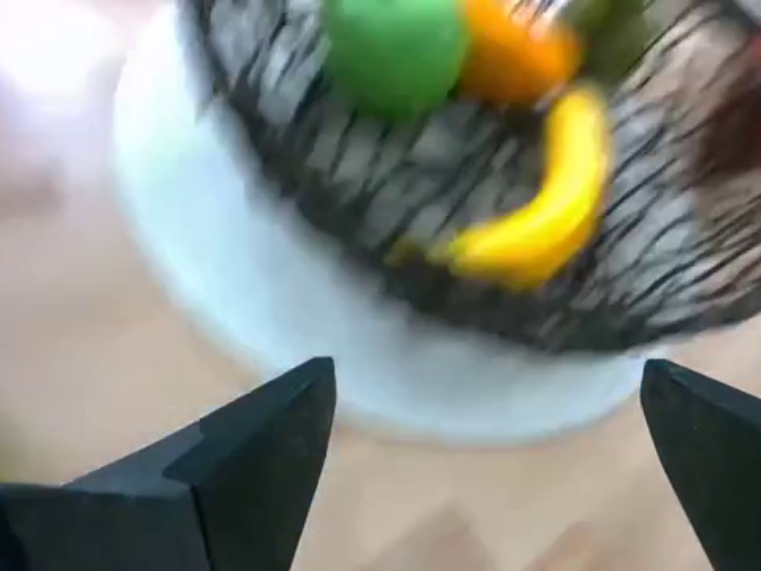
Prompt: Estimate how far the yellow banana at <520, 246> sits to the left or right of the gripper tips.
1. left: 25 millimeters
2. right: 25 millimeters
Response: 2

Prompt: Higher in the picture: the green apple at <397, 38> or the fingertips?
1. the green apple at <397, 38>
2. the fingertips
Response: 1

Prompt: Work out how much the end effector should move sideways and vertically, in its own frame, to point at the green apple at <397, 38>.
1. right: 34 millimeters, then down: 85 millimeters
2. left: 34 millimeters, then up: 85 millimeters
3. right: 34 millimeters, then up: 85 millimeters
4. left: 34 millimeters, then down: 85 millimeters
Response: 2

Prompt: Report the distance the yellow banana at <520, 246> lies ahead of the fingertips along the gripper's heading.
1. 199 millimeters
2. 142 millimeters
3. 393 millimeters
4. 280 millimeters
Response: 2

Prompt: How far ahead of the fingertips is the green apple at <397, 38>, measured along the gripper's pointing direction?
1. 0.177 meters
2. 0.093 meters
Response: 1

